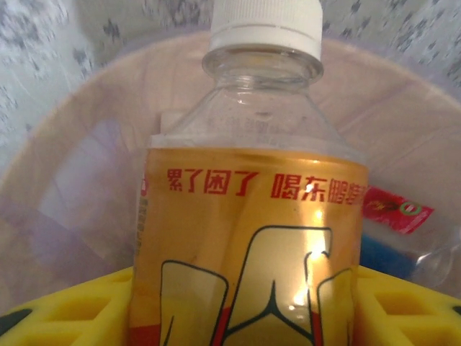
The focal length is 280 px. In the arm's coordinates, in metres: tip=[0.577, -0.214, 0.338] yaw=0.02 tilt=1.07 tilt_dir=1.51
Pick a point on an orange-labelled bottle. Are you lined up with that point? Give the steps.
Orange-labelled bottle: pixel (253, 217)
Where the gripper would land if lowered vertically: (237, 279)
Offset right in the image ≈ -0.003 m
Offset up in the image ≈ 0.001 m
Image right, in the arm's axes = (cos(yaw), sin(yaw)) = (cos(0.02), sin(0.02)) = (1.000, 0.020)
Image up, in the arm's axes = (-sin(yaw), cos(yaw)) = (-0.020, 1.000)
Move = offset right × image right + offset up × image up = -0.003 × (1.000, 0.020) + 0.001 × (-0.020, 1.000) = (-0.003, 0.001) m
New position = tip + move = (0.577, -0.214) + (-0.003, 0.001) = (0.574, -0.213) m
Length of the move = √((-0.003)² + 0.001²) = 0.003 m
Lined up (within 0.02 m)? 0.003 < 0.02, so yes
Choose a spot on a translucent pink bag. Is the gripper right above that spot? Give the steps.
Translucent pink bag: pixel (64, 217)
Where the gripper would land if lowered vertically: (237, 279)
Offset right in the image ≈ -0.090 m
Offset up in the image ≈ 0.046 m
Image right, in the arm's axes = (cos(yaw), sin(yaw)) = (cos(0.02), sin(0.02)) = (1.000, 0.020)
Image up, in the arm's axes = (-sin(yaw), cos(yaw)) = (-0.020, 1.000)
Move = offset right × image right + offset up × image up = -0.090 × (1.000, 0.020) + 0.046 × (-0.020, 1.000) = (-0.091, 0.044) m
New position = tip + move = (0.577, -0.214) + (-0.091, 0.044) = (0.486, -0.170) m
Length of the move = √((-0.091)² + 0.044²) = 0.101 m
Lined up (within 0.02 m)? 0.101 ≥ 0.02, so no
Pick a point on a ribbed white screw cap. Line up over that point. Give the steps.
Ribbed white screw cap: pixel (265, 29)
Where the gripper would land if lowered vertically: (237, 279)
Offset right in the image ≈ 0.000 m
Offset up in the image ≈ 0.050 m
Image right, in the arm's axes = (cos(yaw), sin(yaw)) = (cos(0.02), sin(0.02)) = (1.000, 0.020)
Image up, in the arm's axes = (-sin(yaw), cos(yaw)) = (-0.020, 1.000)
Move = offset right × image right + offset up × image up = 0.000 × (1.000, 0.020) + 0.050 × (-0.020, 1.000) = (-0.001, 0.050) m
New position = tip + move = (0.577, -0.214) + (-0.001, 0.050) = (0.576, -0.164) m
Length of the move = √((-0.001)² + 0.050²) = 0.050 m
Lined up before the move (within 0.02 m)? 0.050 ≥ 0.02, so no
